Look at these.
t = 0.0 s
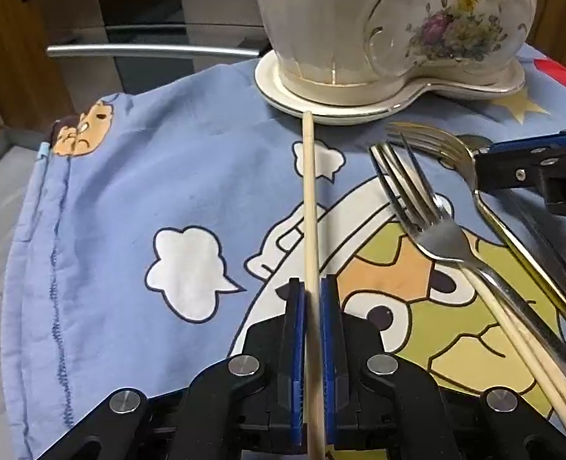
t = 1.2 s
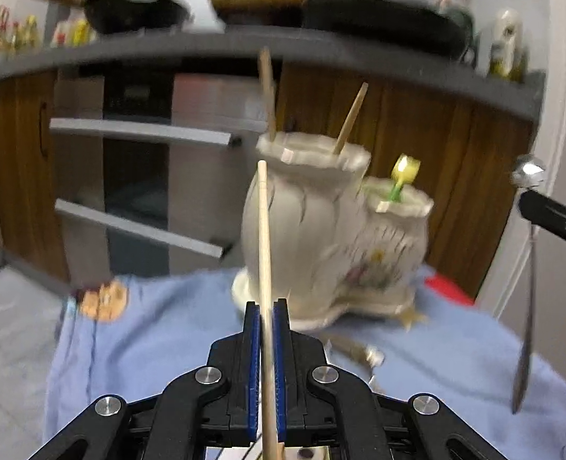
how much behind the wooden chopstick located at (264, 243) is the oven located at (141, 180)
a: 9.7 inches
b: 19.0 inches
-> b
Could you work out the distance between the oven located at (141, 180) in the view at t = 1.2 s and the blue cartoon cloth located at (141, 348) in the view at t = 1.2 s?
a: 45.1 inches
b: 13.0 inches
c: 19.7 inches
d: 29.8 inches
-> c
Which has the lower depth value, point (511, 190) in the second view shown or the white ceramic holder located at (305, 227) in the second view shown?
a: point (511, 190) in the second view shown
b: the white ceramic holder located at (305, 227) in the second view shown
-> b
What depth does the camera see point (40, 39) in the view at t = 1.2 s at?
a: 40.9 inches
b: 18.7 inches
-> a
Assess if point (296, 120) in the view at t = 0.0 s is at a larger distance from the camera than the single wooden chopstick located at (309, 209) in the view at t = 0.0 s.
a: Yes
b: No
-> a
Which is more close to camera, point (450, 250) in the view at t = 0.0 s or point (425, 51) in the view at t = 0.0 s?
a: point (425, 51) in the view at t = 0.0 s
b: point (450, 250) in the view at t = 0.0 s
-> b
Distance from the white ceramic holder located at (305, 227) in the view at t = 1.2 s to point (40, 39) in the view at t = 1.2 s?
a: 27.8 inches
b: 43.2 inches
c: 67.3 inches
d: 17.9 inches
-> c
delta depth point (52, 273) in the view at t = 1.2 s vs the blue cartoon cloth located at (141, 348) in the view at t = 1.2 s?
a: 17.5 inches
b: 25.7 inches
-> b
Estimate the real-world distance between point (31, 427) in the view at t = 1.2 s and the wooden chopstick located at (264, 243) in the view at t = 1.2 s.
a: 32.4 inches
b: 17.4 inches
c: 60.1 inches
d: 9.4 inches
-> a
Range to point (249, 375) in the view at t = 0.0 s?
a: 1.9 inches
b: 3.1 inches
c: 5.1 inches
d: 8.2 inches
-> b
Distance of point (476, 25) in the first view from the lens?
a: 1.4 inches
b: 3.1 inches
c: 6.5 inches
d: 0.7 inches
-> c
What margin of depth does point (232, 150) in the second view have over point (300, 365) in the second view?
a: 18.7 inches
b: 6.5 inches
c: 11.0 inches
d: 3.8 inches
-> a
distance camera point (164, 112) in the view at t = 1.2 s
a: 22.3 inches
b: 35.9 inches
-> a
